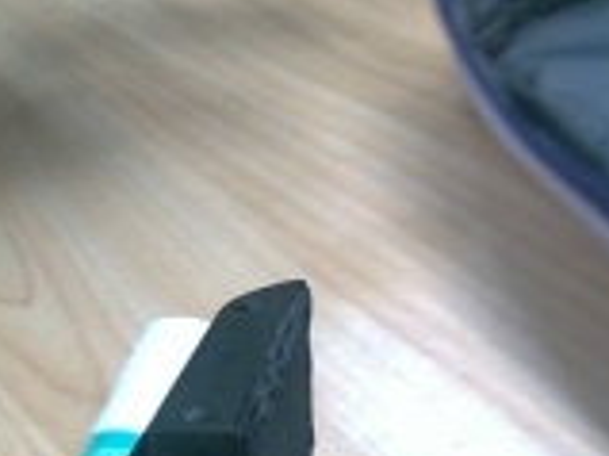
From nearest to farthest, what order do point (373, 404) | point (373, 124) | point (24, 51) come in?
point (373, 404) → point (373, 124) → point (24, 51)

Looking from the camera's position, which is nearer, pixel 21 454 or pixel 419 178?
pixel 21 454

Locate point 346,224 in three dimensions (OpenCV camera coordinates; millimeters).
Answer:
(11, -1, 207)

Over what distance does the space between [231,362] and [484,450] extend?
0.087m

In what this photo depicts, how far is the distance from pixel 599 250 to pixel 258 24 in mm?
146

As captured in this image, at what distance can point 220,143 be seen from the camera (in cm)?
24.1

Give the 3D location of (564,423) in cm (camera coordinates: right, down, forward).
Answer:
(5.1, 3.8, 15.4)

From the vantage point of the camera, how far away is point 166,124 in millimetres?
253

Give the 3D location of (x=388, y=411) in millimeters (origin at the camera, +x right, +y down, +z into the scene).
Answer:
(17, 37, 166)

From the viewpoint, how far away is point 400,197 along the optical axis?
21.0 cm

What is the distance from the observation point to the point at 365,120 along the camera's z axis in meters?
0.235

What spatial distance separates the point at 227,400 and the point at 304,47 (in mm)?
204

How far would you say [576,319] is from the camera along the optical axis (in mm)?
171

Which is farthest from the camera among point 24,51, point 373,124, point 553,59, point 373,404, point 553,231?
point 24,51

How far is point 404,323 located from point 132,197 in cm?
8.9

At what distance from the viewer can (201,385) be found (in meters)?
0.080

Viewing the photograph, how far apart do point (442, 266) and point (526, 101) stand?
0.045 metres

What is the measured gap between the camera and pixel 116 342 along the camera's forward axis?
0.642 ft

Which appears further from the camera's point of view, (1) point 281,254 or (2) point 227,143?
(2) point 227,143

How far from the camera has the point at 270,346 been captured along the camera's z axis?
86 mm

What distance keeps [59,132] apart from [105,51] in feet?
0.136

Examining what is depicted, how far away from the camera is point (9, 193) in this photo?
0.802 ft

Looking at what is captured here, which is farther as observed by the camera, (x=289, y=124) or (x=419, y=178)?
(x=289, y=124)
